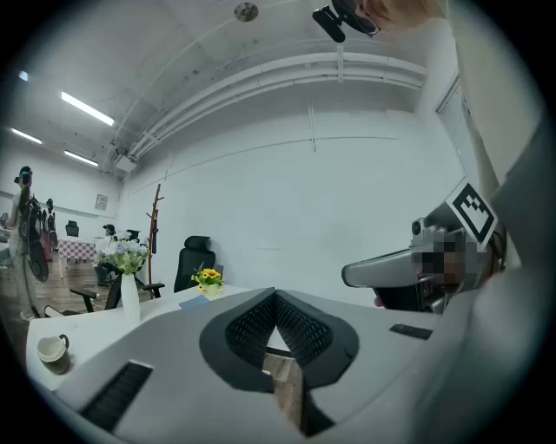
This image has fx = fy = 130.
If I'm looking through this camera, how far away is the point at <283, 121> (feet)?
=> Somewhere near 4.2ft.
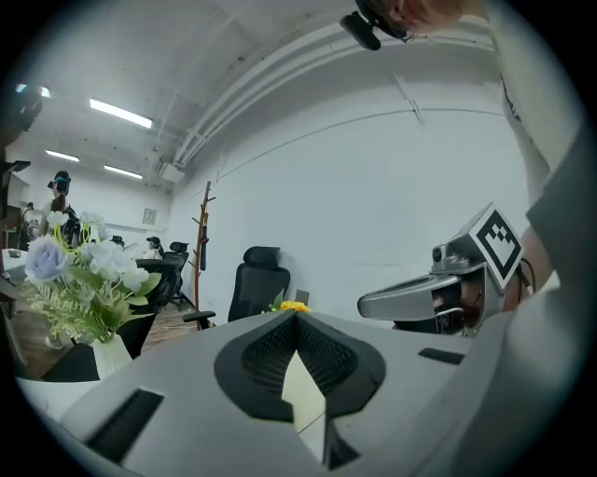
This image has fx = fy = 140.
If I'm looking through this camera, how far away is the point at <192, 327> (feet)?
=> Somewhere near 4.7ft.
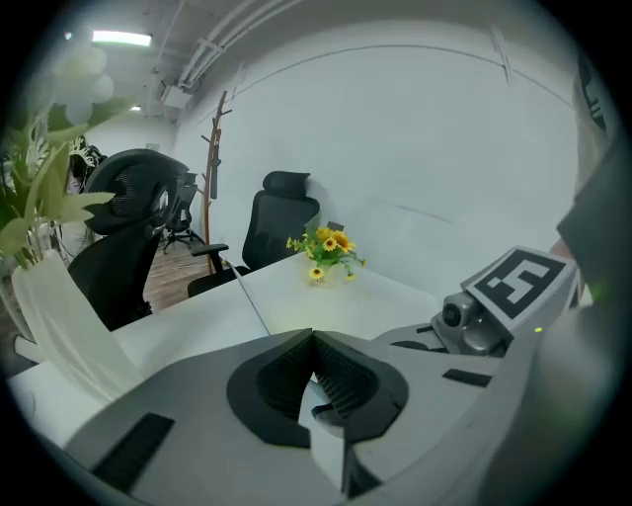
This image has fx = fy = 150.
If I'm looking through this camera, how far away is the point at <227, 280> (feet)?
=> Somewhere near 2.8ft.
